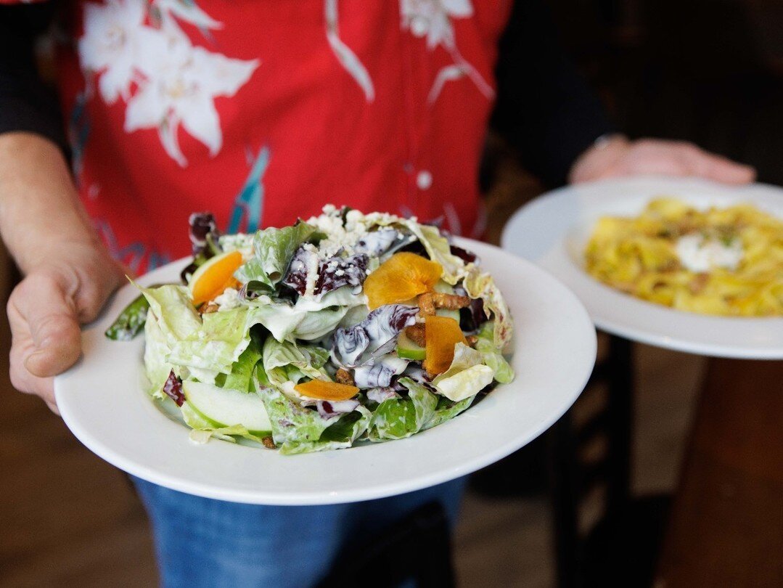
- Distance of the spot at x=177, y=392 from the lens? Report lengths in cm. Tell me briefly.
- About 60.4 centimetres from the camera.
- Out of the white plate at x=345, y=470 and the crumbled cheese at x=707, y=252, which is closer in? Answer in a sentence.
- That's the white plate.
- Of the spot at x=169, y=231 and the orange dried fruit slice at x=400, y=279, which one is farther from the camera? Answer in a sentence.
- The more distant is the spot at x=169, y=231.
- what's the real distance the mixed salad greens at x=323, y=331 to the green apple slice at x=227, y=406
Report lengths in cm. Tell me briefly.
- Close to 6.5 centimetres.
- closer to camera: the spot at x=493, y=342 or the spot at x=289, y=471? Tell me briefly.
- Should be the spot at x=289, y=471.
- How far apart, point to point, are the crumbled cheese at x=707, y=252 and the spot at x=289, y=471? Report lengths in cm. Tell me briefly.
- Looks like 47.4 centimetres.
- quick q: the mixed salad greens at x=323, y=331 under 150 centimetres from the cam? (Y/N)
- Y
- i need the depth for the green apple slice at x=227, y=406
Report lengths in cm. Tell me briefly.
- Approximately 59.3 centimetres.
